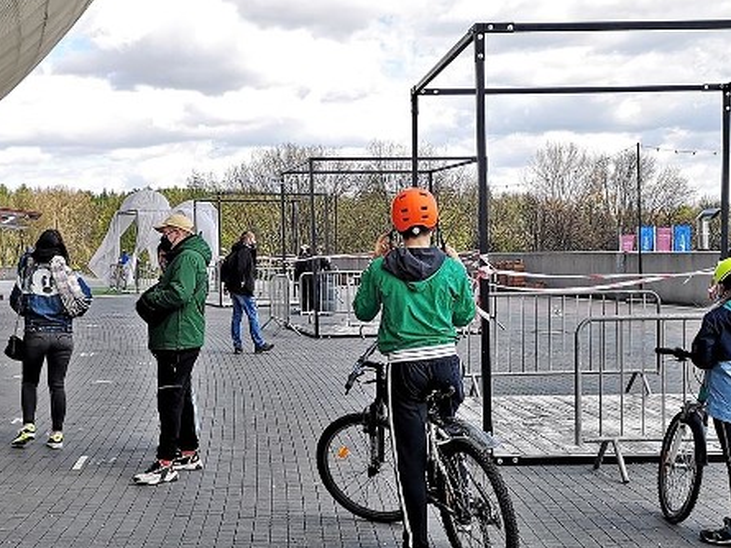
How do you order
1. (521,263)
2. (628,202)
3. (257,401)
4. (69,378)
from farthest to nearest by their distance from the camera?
(628,202) > (521,263) > (69,378) > (257,401)

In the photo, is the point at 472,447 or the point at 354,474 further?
the point at 354,474

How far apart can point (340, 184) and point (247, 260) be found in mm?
23295

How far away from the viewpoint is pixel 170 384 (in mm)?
8313

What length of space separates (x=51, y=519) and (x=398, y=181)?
3193 centimetres

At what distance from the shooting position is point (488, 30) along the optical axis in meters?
8.85

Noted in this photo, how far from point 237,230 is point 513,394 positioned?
3795 cm

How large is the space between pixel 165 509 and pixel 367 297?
2.30 meters

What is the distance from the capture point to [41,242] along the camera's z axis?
9516mm

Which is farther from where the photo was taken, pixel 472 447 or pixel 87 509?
pixel 87 509

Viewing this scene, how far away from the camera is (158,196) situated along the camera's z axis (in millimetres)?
38063

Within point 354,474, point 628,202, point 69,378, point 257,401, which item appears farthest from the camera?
point 628,202

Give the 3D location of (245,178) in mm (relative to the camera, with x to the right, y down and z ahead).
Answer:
(-5902, -4727, 58678)

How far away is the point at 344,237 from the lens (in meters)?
45.1

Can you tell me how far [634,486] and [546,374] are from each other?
15.1 feet

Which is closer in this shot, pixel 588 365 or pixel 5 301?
pixel 588 365

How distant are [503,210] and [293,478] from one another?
1436 inches

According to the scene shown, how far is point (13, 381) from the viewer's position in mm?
14595

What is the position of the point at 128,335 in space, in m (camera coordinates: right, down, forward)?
(-4.30, 1.12, 21.61)

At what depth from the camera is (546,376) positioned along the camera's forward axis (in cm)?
1401

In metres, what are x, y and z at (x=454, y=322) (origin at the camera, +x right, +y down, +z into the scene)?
(0.44, 0.24, 6.04)

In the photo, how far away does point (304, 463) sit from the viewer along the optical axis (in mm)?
8938

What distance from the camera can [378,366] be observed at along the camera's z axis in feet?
20.4
